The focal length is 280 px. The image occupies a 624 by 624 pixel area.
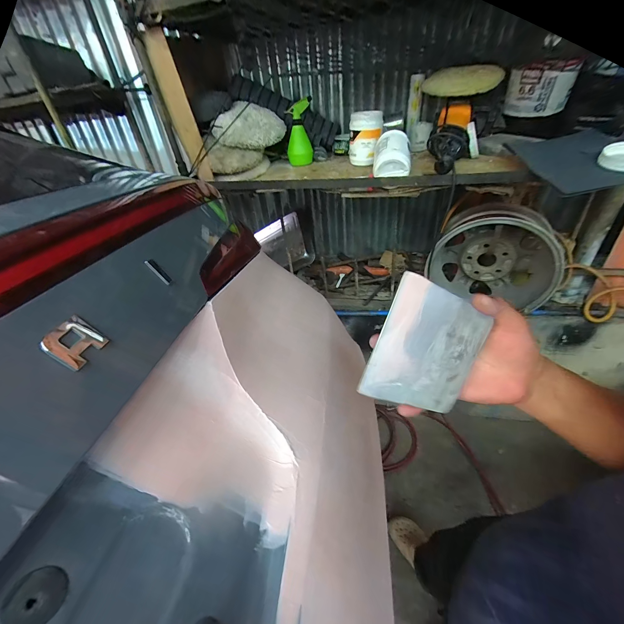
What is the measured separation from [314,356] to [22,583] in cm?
34.9

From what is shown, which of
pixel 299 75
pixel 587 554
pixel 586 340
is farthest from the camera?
pixel 586 340

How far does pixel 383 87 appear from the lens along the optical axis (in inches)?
36.15

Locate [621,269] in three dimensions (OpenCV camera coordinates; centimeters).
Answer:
(112.5, -15.5, 102.3)

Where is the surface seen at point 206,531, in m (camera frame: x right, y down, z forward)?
(-0.092, 0.190, 0.244)

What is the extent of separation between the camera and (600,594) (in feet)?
0.744

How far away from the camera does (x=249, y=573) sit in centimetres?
23.9

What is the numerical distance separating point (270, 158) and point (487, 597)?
119.6 cm

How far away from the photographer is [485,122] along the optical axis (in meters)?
0.847

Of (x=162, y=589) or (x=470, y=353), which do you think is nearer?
(x=162, y=589)

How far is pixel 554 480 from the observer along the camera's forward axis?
1.198 meters

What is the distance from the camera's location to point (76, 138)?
4.470 ft

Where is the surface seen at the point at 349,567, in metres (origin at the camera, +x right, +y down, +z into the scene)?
(0.040, 0.274, 0.301)

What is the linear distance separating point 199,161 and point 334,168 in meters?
0.437

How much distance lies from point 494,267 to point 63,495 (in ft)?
3.946

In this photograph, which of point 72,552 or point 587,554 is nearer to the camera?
point 72,552

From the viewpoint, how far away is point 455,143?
746 mm

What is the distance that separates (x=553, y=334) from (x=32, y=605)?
1.508 meters

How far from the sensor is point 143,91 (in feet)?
3.818

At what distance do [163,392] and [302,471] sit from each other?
0.559 feet

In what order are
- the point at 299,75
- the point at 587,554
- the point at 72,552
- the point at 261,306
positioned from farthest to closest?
1. the point at 299,75
2. the point at 261,306
3. the point at 587,554
4. the point at 72,552

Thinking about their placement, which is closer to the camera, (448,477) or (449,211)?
(449,211)

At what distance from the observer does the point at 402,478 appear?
4.414ft
